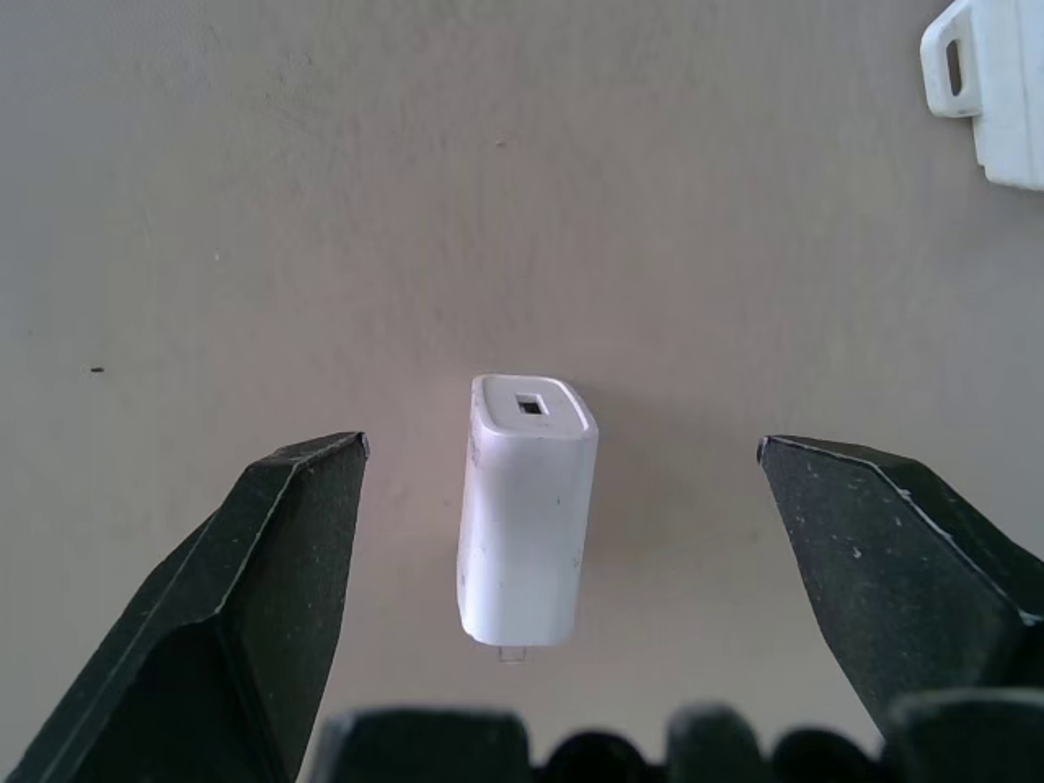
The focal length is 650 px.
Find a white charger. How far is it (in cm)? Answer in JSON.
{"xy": [527, 509], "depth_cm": 12.3}
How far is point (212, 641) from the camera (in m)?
0.058
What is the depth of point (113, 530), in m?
0.151
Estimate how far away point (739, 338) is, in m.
0.161
